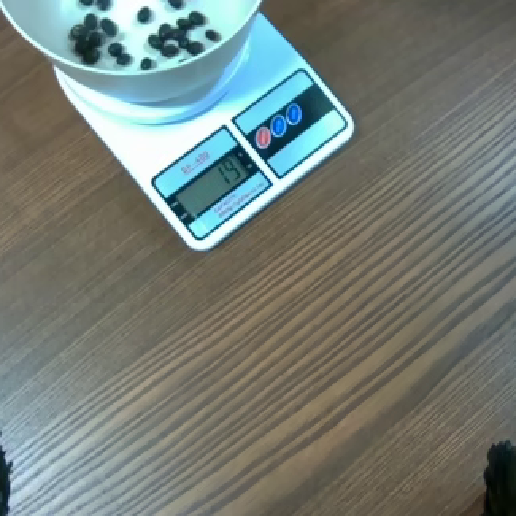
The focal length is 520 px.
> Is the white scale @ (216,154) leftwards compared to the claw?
Yes
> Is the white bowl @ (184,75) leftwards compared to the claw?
Yes
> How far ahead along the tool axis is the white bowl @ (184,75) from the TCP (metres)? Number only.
0.252
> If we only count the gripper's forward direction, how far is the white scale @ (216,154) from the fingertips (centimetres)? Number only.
29.5
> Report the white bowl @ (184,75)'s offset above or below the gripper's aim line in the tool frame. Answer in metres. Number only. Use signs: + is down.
-0.051
